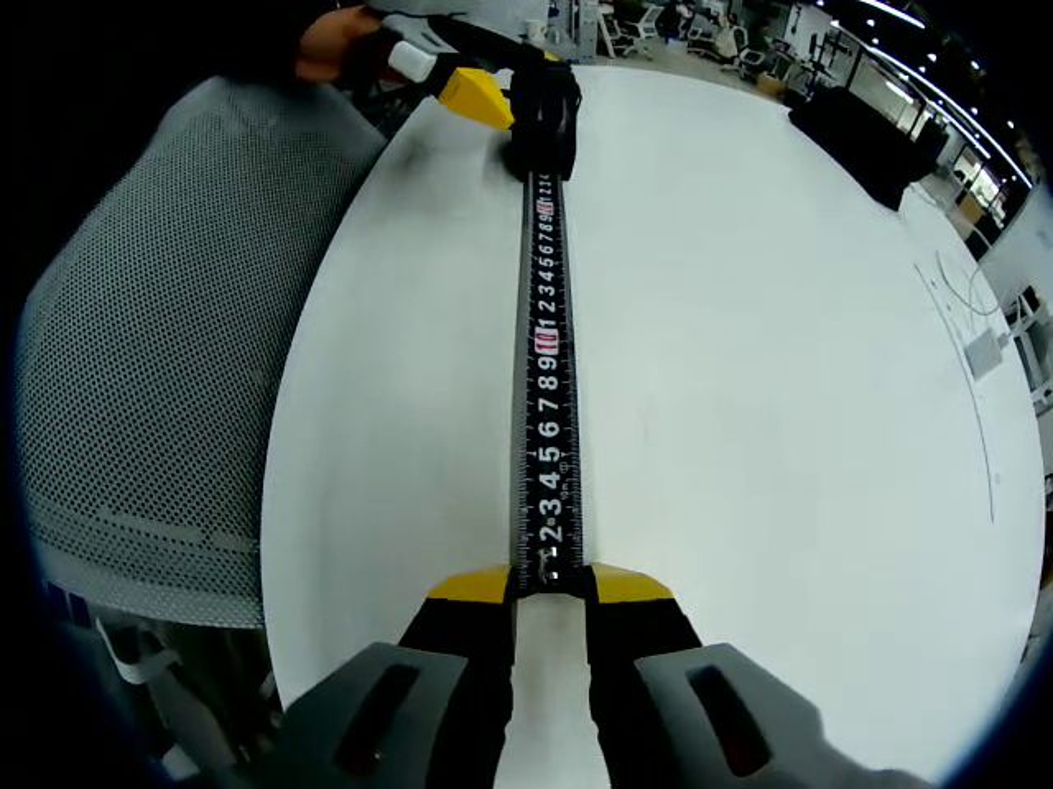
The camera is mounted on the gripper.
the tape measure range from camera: 12 cm.
